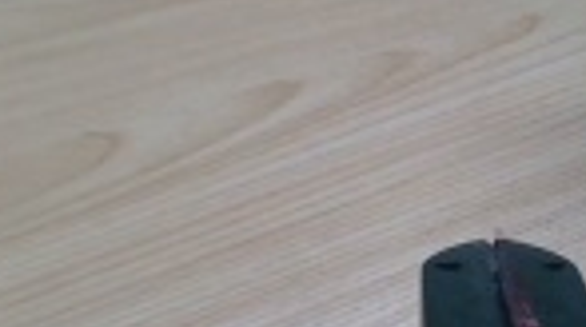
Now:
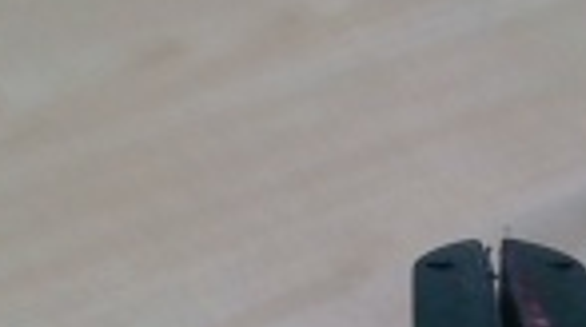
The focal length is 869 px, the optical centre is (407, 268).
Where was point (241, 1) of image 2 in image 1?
[348, 42]
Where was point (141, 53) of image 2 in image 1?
[259, 95]
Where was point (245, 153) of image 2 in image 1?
[375, 201]
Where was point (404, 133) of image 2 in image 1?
[525, 183]
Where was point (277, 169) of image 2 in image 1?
[408, 219]
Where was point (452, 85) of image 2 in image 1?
[564, 134]
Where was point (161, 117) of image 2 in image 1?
[288, 162]
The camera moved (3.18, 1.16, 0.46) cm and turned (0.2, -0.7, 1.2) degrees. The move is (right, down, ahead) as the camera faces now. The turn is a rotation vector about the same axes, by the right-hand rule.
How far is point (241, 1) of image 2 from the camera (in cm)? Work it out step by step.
Match in image 1: (348, 42)
Lens distortion: small
Without the rotation = (348, 42) rotated by (-0.2, 0.7, -1.2) degrees = (354, 47)
Parallax in x = 354 - 241 = 113 px
Pixels from centre = 354 - 407 = -53 px
Depth = (focal length * move right - pixels from centre * move ahead) / parallax = (869 * 3.18 - (-53) * 0.46) / 113 = (2763.42 - (-24.38)) / 113 = 2787.8 / 113 = 24.7 cm
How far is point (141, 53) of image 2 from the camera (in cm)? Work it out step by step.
Match in image 1: (259, 95)
Lens distortion: small
Without the rotation = (259, 95) rotated by (-0.2, 0.7, -1.2) degrees = (266, 102)
Parallax in x = 266 - 141 = 125 px
Pixels from centre = 266 - 407 = -141 px
Depth = (focal length * move right - pixels from centre * move ahead) / parallax = (869 * 3.18 - (-141) * 0.46) / 125 = (2763.42 - (-64.86)) / 125 = 2828.28 / 125 = 22.6 cm
